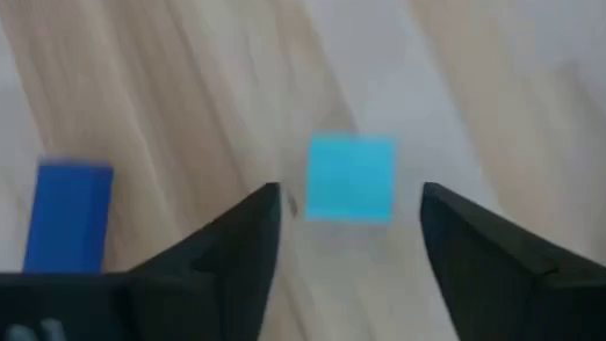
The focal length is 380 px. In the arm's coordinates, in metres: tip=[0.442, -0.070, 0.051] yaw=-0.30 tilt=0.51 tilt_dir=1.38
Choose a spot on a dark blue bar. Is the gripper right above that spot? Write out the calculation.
Dark blue bar: pixel (70, 213)
Going straight down, the gripper lands at: (349, 198)
Gap right in the picture: about -0.112 m
Gap up in the picture: about -0.006 m
Picture right, in the arm's axes = (cos(yaw), sin(yaw)) = (cos(-0.30), sin(-0.30)) = (0.955, -0.296)
Picture up, in the arm's axes = (-sin(yaw), cos(yaw)) = (0.296, 0.955)
Move = gap right * picture right + gap up * picture up = -0.112 * (0.955, -0.296) + (-0.006) * (0.296, 0.955) = (-0.109, 0.027) m
Goal = tip + move = (0.442, -0.070) + (-0.109, 0.027) = (0.333, -0.043) m
Length of the move = sqrt((-0.109)^2 + 0.027^2) = 0.112 m
Lined up (within 0.02 m)? 0.112 >= 0.02, so no
